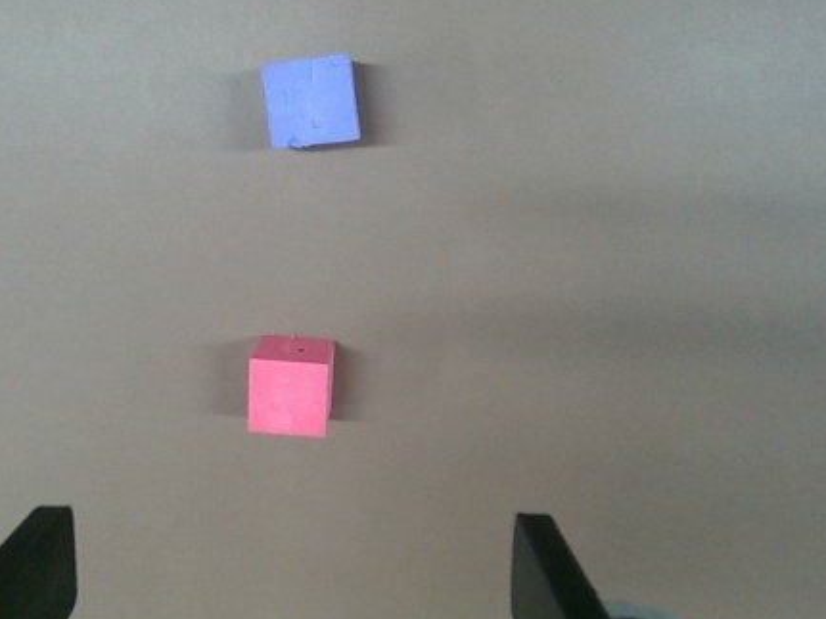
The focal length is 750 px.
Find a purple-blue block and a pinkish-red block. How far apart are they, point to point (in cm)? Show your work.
Purple-blue block: at (311, 94), depth ≈ 51.2 cm
Pinkish-red block: at (290, 366), depth ≈ 55.4 cm
Offset in the image plane ≈ 19.3 cm
Depth offset = 55.4 - 51.2 = 4.2 cm
Total distance = √(offset in the image plane² + depth offset²) = √(19.3² + 4.2²) = 19.8 cm
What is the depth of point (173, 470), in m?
0.640
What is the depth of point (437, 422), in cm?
61.7
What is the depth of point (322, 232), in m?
0.589
